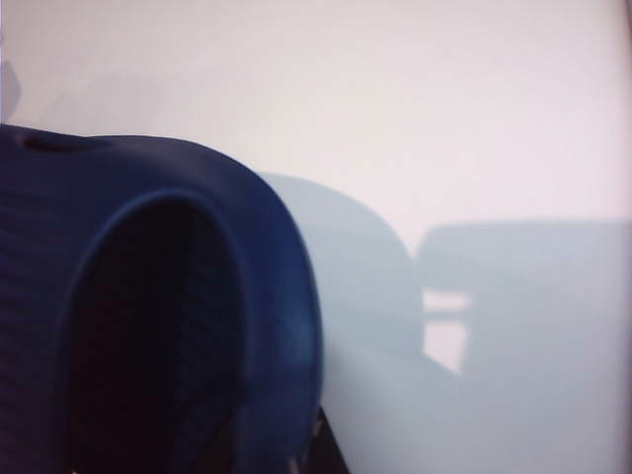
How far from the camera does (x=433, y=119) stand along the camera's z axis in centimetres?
19.8

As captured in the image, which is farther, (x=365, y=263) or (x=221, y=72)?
(x=221, y=72)

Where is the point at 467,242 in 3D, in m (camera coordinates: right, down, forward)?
(0.057, 0.003, 0.175)

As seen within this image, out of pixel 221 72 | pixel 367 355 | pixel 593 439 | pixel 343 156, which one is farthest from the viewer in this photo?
pixel 221 72

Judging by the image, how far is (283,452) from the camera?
0.273ft

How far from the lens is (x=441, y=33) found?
209 mm

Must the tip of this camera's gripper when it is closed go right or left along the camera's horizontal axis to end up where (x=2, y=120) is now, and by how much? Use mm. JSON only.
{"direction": "left", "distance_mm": 272}

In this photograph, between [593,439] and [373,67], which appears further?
[373,67]

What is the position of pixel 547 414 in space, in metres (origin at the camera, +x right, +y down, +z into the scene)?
(0.073, 0.058, 0.146)

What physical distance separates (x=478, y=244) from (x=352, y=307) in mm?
57

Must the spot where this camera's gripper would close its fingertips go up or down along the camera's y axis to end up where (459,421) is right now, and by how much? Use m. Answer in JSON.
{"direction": "down", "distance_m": 0.028}

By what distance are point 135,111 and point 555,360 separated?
0.931ft

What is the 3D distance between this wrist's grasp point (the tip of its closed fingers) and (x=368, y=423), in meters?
0.09

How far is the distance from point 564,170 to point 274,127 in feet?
0.46

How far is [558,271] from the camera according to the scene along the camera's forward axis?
158 mm

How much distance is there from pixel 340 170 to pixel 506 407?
0.12 metres

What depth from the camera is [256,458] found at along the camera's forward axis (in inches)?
3.22

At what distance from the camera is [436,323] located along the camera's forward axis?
0.17m

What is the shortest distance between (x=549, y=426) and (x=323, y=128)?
6.19 inches

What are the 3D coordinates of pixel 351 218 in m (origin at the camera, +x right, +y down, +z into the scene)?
(0.013, -0.008, 0.202)

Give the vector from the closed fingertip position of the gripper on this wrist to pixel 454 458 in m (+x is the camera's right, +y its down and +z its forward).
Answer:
(0.054, 0.039, 0.059)

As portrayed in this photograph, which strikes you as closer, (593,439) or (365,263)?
(593,439)

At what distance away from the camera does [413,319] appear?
0.576ft

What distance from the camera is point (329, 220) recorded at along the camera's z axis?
0.21 m

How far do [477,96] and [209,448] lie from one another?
6.72 inches

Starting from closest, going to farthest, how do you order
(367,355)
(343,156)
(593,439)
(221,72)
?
(593,439), (367,355), (343,156), (221,72)

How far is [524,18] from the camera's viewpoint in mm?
192
